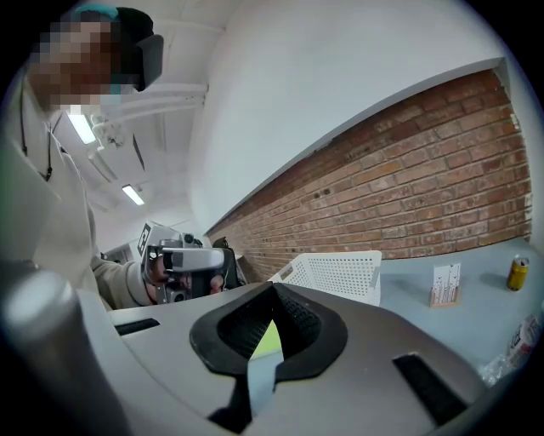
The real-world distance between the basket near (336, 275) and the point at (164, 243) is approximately 55.1 centimetres.
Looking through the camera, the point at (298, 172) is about 75.6 centimetres away.
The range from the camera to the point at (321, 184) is 67.3 centimetres.
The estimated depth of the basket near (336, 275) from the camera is 46.1 centimetres.
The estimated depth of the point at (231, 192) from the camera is 124.9 centimetres.
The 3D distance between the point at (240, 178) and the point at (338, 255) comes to 92.2 centimetres.
